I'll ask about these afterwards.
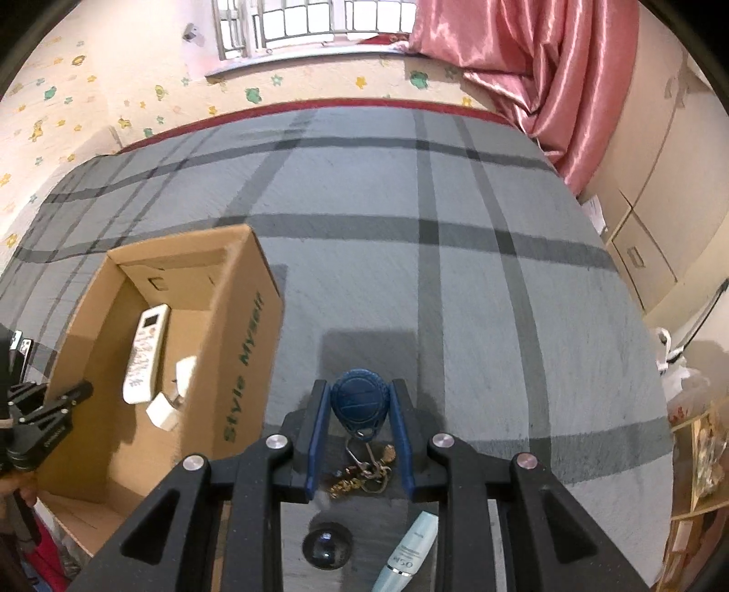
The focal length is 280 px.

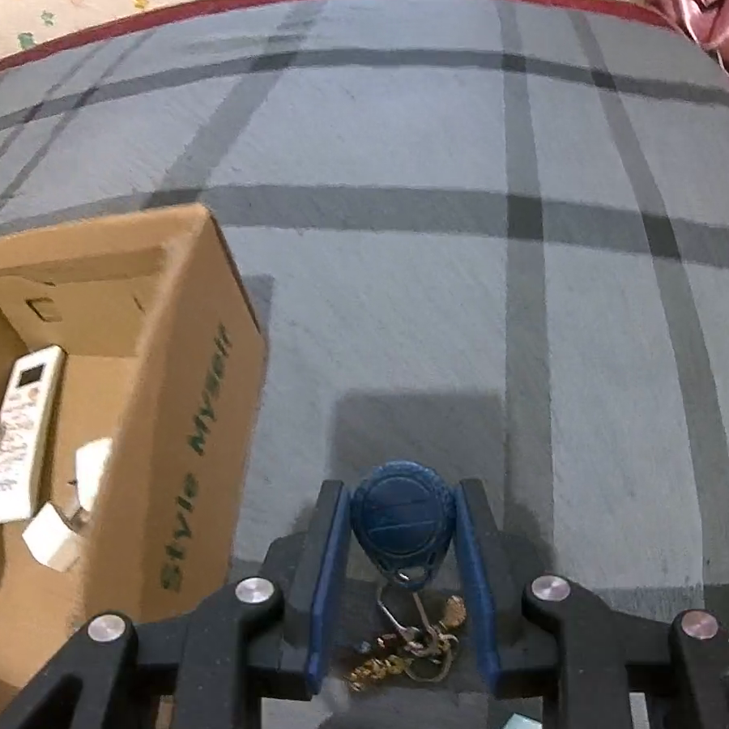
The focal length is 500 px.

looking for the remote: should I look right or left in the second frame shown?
left
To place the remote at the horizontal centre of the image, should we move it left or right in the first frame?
right
